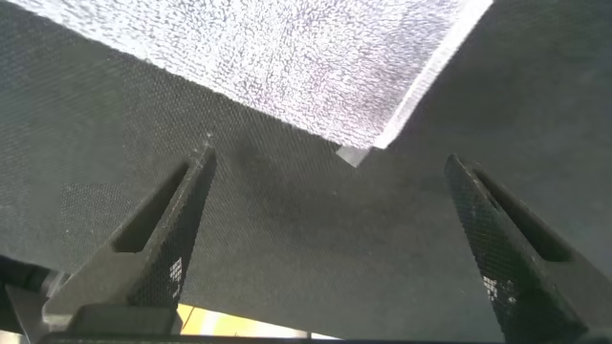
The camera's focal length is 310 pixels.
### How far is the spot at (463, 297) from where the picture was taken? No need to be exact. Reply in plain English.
The distance from the camera to the spot at (463, 297) is 222 millimetres.

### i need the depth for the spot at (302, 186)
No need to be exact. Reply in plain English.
The z-distance from the camera to the spot at (302, 186) is 162 millimetres.

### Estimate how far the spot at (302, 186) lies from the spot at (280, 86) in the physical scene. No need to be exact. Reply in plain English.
Measured point to point, the spot at (280, 86) and the spot at (302, 186) are 56 millimetres apart.

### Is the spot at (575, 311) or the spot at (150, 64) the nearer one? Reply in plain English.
Between the spot at (575, 311) and the spot at (150, 64), the one that comes first in depth is the spot at (575, 311).

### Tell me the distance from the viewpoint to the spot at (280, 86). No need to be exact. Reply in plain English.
The spot at (280, 86) appears at a camera distance of 127 millimetres.

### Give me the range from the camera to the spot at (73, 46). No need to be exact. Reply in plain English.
Relative to the camera, the spot at (73, 46) sits at a depth of 119 millimetres.

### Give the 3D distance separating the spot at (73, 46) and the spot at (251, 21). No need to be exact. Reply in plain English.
The actual distance between the spot at (73, 46) and the spot at (251, 21) is close to 71 millimetres.

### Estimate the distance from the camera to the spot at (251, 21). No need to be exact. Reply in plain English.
The camera depth at the spot at (251, 21) is 112 millimetres.

